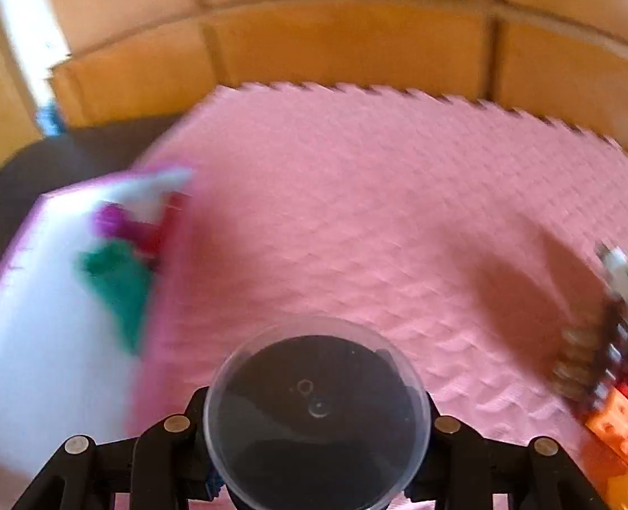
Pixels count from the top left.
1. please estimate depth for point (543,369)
The estimated depth of point (543,369) from the camera is 17.0 cm.
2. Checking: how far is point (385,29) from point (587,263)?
distance from point (385,29) to point (587,263) is roughly 33.4 cm
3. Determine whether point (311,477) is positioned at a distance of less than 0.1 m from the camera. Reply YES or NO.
YES
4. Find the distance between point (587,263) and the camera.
Point (587,263) lies at roughly 21.3 cm from the camera.
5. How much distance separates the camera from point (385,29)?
Looking through the camera, point (385,29) is about 34.4 cm away.
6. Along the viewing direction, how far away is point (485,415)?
The camera sees point (485,415) at a depth of 15.9 cm.
